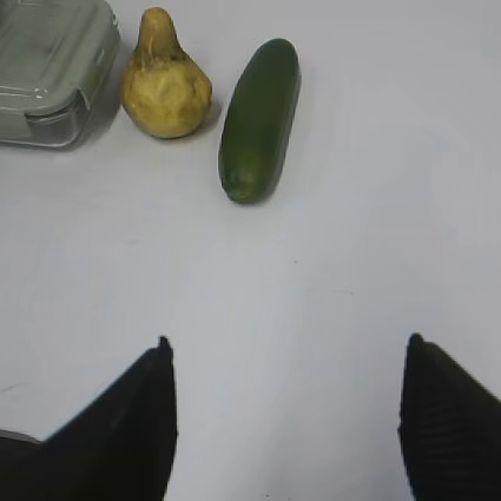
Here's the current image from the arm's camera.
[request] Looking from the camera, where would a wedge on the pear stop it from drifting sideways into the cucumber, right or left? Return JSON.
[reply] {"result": "right"}
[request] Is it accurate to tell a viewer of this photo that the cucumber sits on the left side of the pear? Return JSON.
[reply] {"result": "no"}
